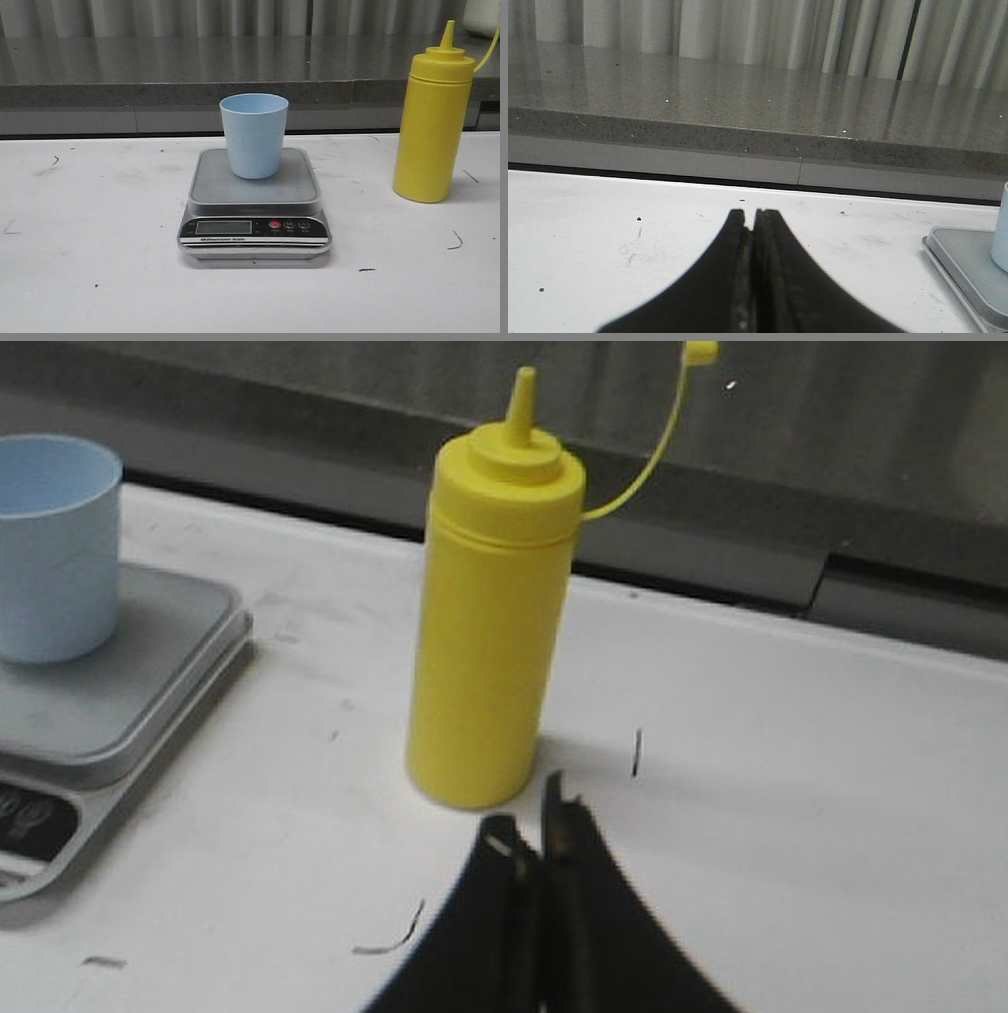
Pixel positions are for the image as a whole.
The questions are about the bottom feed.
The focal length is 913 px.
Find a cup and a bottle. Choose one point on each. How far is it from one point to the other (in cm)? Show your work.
Cup: at (33, 547), depth ≈ 37.8 cm
Bottle: at (484, 613), depth ≈ 37.1 cm
Difference in the image plane ≈ 18.6 cm
Depth difference = 37.8 - 37.1 = 0.7 cm
Total distance = √(difference in the image plane² + depth difference²) = √(18.6² + 0.7²) = 18.6 cm
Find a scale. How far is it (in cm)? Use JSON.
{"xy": [82, 718], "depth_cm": 40.1}
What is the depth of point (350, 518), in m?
0.644
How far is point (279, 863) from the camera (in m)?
0.396
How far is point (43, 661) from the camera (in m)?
0.418
